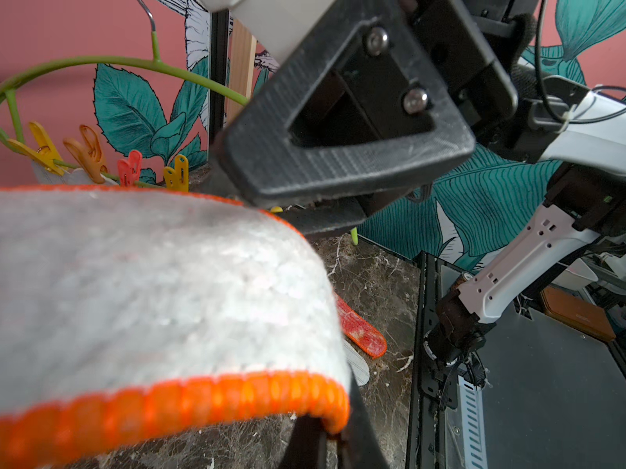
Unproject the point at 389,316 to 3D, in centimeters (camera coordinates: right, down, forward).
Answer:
(17.0, 16.9, 57.7)

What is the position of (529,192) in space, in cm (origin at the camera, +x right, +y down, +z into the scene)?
(54.3, -9.7, 61.8)

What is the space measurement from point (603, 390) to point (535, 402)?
235 mm

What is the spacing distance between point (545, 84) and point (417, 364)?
0.480 metres

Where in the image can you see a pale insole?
(49, 175)

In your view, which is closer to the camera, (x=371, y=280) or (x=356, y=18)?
(x=356, y=18)

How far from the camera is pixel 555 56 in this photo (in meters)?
0.516

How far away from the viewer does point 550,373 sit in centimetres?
57.2

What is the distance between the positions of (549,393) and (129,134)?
106.2cm

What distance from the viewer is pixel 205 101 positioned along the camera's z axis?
77.7 cm

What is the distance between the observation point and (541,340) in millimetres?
640

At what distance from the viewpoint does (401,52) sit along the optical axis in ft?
0.257

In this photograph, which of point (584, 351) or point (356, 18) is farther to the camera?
point (584, 351)

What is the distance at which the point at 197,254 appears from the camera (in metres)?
0.055

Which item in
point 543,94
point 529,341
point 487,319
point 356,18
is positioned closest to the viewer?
point 356,18

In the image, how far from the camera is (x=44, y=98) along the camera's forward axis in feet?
1.514

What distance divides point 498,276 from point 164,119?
798 mm

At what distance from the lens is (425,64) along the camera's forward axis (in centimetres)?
7.9
